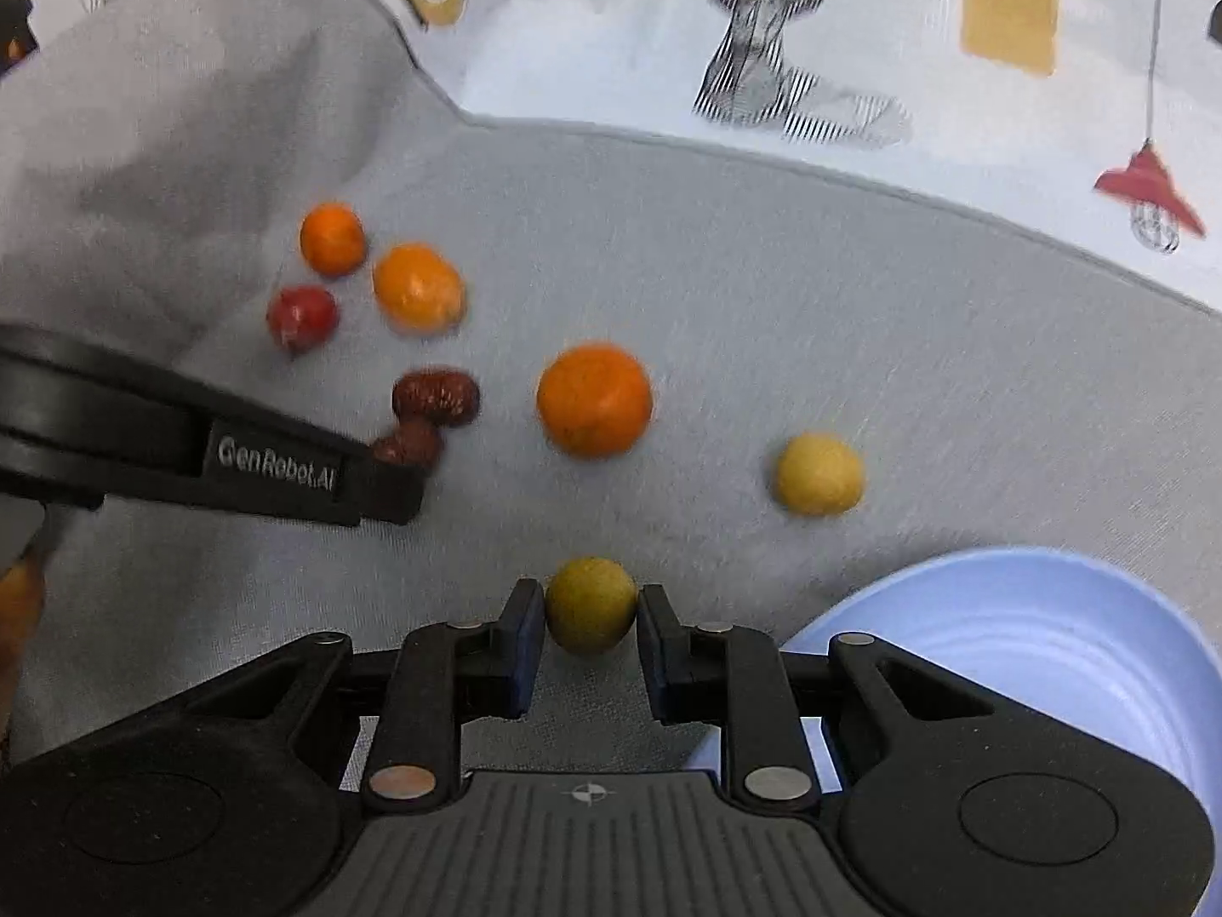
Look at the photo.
1. Right or left: which direction should I push the light blue plate near [1063, 633] to close its gap with the photo's centre line?
A: right B: left
B
2. If the round yellow fruit near [590, 598] were packed so it is in the same image column as the red fruit near [301, 314], would that mean pushing it right?
A: yes B: no
B
